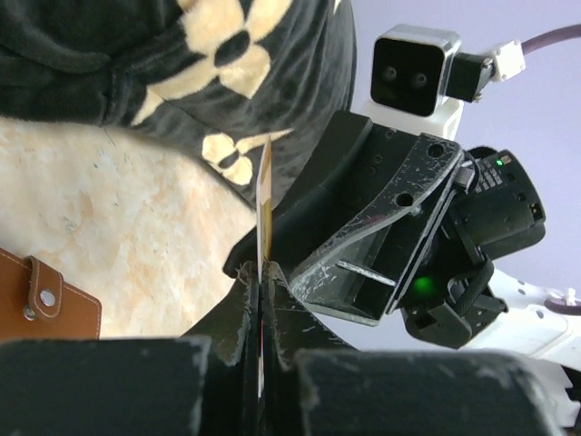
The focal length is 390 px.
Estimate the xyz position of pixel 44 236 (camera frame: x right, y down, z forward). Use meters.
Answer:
(-0.154, 0.012, 0.232)

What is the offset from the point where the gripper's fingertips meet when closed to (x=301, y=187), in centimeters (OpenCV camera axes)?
(1.7, -3.5, 4.9)

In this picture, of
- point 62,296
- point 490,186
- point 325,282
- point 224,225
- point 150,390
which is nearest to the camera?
point 150,390

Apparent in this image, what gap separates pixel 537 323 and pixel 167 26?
0.36 meters

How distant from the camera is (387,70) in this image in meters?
0.23

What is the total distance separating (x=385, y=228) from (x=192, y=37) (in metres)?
0.17

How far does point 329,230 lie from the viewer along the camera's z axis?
20.7 centimetres

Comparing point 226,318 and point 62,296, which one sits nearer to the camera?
point 226,318

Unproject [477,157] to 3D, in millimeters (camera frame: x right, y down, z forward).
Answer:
(128, -41, 278)

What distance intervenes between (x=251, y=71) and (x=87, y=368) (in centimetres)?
33.1

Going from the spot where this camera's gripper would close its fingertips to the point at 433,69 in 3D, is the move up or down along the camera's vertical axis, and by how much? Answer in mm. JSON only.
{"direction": "up", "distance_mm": 100}

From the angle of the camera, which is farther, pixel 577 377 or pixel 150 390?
pixel 577 377

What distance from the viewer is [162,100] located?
0.30m

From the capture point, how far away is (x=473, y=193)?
0.877 ft

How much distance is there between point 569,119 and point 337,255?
2.169 ft

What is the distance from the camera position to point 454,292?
12.01 inches

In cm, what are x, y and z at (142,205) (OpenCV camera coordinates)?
(-13.5, -1.1, 34.7)

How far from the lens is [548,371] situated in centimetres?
41.7

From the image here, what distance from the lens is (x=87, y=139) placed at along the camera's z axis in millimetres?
293

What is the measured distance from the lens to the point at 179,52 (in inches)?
9.71

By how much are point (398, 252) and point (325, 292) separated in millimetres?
50

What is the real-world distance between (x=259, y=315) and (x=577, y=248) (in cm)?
77.2

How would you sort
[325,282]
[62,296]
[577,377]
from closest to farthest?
[325,282], [62,296], [577,377]

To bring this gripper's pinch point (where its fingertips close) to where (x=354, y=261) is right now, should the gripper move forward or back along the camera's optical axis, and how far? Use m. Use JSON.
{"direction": "forward", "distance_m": 0.044}

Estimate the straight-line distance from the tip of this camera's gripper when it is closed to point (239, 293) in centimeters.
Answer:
4.3

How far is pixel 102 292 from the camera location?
27.1 cm

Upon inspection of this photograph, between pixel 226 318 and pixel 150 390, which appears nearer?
pixel 150 390
